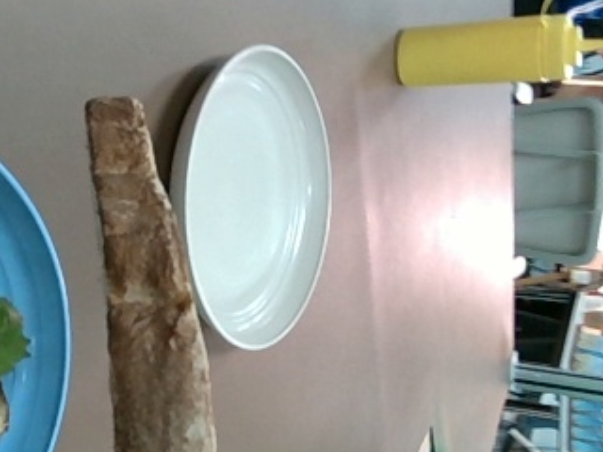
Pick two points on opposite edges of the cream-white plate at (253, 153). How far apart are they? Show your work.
Actual span: about 20.2 cm
Edge pixels: (250, 48), (250, 349)
Span in the image = 349 - 48 = 301 px
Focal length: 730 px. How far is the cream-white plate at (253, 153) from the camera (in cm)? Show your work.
Distance from the camera = focal length * actual span / span in the image = 730 * 20.2 / 301 = 49.0 cm
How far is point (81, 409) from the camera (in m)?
0.39
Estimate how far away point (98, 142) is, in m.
0.17
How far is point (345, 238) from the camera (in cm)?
69.1
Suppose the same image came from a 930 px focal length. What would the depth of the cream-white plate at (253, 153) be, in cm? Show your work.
Distance from the camera = focal length * actual span / span in the image = 930 * 20.2 / 301 = 62.4 cm
